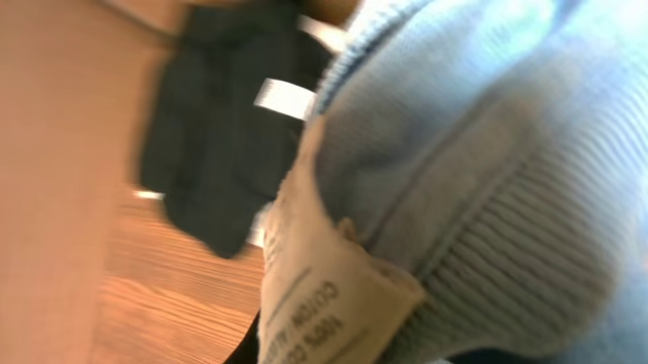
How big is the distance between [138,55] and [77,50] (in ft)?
0.283

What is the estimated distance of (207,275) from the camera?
451mm

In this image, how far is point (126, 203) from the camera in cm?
52.4

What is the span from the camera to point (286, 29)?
0.295 meters

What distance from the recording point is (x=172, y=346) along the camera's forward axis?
0.458 metres

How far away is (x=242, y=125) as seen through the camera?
0.297 metres

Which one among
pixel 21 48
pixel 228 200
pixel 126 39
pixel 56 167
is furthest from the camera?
pixel 126 39

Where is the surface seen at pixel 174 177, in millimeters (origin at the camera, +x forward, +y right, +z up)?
(329, -151, 5)

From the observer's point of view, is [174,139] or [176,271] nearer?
[174,139]

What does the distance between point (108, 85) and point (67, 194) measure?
0.168m

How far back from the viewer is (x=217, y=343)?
43.2 cm

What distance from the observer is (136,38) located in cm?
50.3

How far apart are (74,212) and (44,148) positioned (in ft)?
0.326

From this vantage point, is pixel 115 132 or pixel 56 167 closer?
pixel 56 167

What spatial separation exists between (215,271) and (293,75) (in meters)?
0.295

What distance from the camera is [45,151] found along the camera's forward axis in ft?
1.392

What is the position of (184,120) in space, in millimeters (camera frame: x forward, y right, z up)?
(320, -137, 60)
